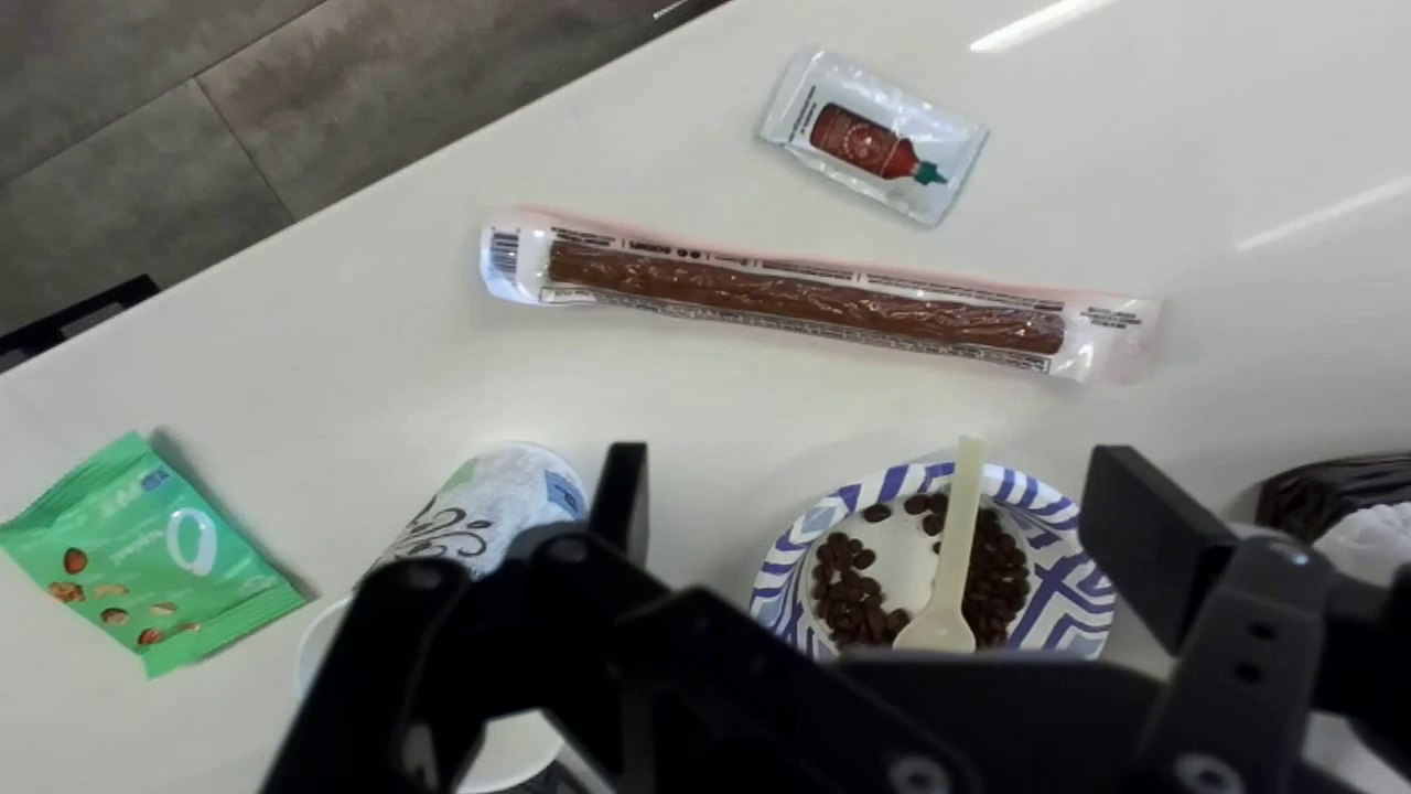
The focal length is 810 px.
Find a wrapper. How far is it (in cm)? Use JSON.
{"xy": [556, 260], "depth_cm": 29.6}
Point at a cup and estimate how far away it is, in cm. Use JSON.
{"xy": [512, 492], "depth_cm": 30.2}
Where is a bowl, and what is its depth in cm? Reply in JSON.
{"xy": [1061, 621], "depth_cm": 34.7}
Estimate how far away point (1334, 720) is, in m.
0.293
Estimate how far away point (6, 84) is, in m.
1.176
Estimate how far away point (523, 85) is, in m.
1.140
